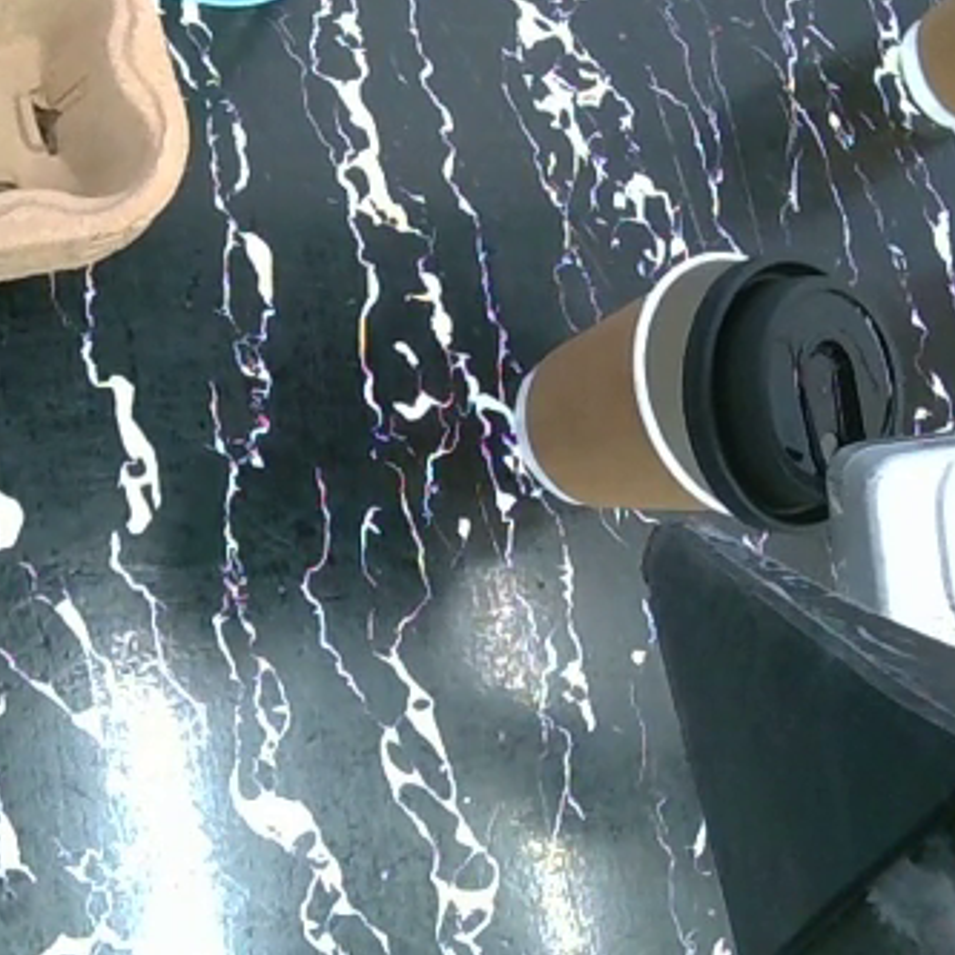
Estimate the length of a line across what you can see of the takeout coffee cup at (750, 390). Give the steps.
Physical span ≈ 12.4 cm
Endpoints: (539, 364), (900, 409)
Span in pixels = √((900 - 539)² + (409 - 364)²) = 364 px
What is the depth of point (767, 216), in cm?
51.3
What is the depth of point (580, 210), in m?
0.468
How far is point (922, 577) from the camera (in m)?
0.181
